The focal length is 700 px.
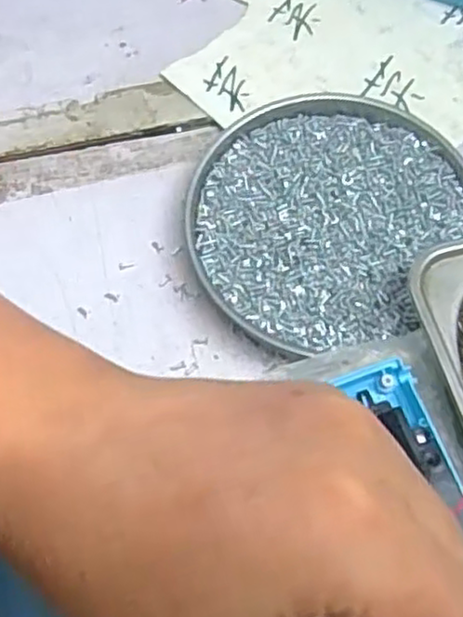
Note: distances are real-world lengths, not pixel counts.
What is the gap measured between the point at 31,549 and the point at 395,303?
0.636 ft

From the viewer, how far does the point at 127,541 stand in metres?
0.161

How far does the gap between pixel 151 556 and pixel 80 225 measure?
222mm

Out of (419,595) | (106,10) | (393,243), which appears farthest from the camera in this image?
(106,10)

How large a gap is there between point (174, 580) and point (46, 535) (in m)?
0.032

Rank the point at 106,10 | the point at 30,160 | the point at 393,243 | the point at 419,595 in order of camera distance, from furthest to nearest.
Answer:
1. the point at 106,10
2. the point at 30,160
3. the point at 393,243
4. the point at 419,595

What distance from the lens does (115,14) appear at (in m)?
0.400

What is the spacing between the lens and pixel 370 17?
0.391 metres

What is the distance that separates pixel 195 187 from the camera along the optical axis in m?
0.335

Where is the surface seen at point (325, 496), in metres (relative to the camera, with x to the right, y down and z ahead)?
(0.020, 0.039, 0.156)

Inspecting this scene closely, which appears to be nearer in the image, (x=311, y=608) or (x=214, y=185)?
(x=311, y=608)

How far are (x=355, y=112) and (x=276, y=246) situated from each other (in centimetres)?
8.3

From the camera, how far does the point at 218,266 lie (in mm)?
328

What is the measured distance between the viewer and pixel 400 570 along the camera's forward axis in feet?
0.506

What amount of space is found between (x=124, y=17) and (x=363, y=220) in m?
0.192

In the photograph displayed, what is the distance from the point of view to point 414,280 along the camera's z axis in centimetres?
29.2

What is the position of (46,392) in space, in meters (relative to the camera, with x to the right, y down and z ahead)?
(-0.047, 0.020, 0.186)

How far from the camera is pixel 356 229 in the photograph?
13.30 inches

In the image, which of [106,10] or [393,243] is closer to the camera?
[393,243]

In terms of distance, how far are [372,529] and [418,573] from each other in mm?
14

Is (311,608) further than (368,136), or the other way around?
(368,136)

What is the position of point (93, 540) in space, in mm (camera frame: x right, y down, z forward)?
(-30, 49, 164)

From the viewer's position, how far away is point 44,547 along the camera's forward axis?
0.554 ft
